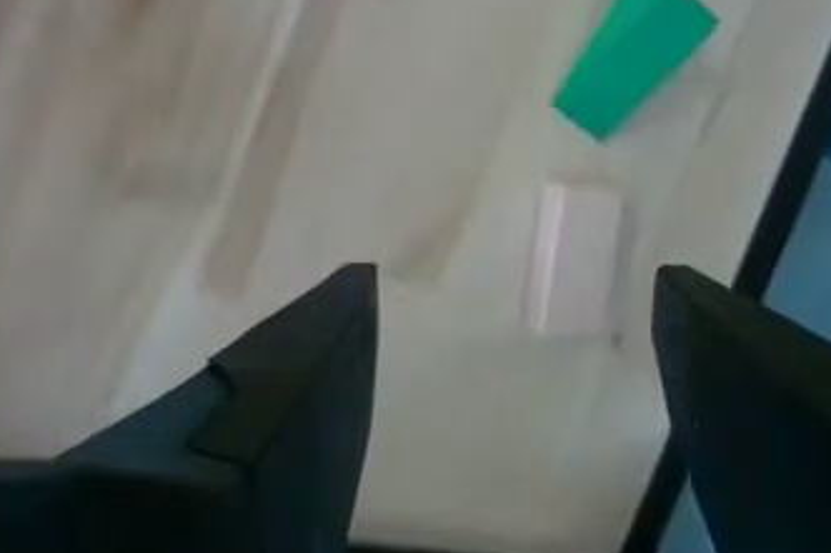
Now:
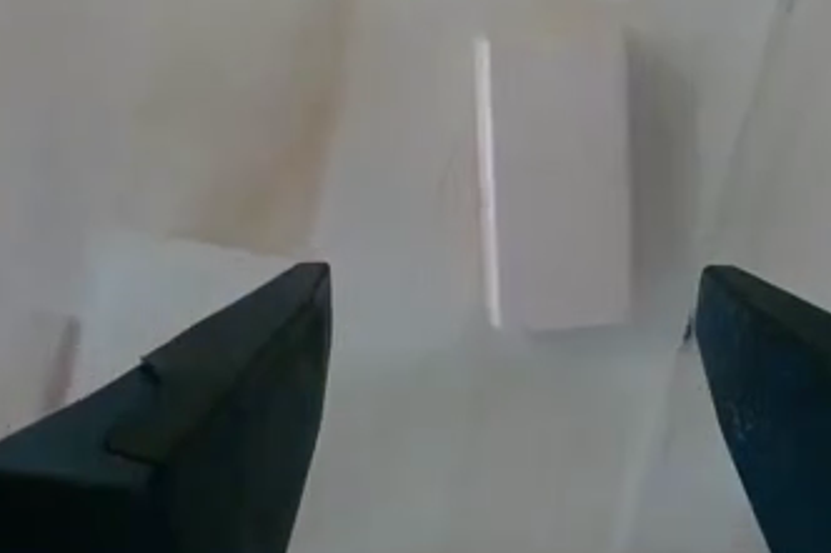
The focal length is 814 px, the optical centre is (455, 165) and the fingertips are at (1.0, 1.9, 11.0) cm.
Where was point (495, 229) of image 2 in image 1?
[541, 281]
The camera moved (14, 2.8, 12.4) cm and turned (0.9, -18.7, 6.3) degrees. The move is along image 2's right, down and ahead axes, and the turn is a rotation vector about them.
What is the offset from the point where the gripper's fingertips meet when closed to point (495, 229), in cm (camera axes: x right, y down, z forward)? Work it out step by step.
Same point in image 1: (541, 281)
Lens distortion: small
Corrected for the turn = (541, 281) rotated by (-0.9, 18.7, -6.3) degrees = (845, 279)
Disparity in x = 845 - 495 = 350 px
Pixels from centre = 845 - 455 = 390 px
Depth = (focal length * move right - pixels from centre * move ahead) / disparity = (814 * 14 - 390 * 12.4) / 350 = (11396 - 4836) / 350 = 6560 / 350 = 18.7 cm
Right of the camera = (x - centre x) * depth / focal length = (495 - 455) * 18.7 / 814 = 0.9 cm
Down from the camera = (y - centre y) * depth / focal length = (229 - 165) * 18.7 / 814 = 1.5 cm
Offset = (right, down, depth) - fingertips = (0.9, 1.5, 18.7) - (1.0, 1.9, 11.0) = (-0.1, -0.4, 7.7) cm
Between the fingers? no
